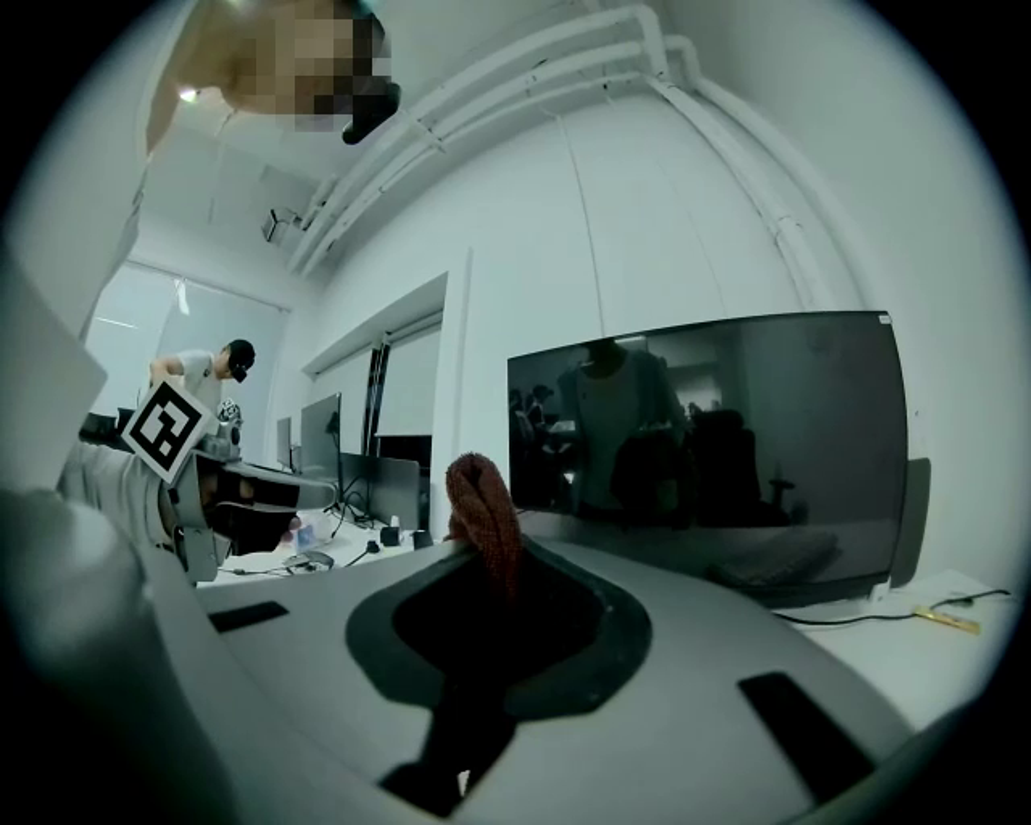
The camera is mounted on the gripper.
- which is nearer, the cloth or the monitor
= cloth
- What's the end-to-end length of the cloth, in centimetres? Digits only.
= 4.5
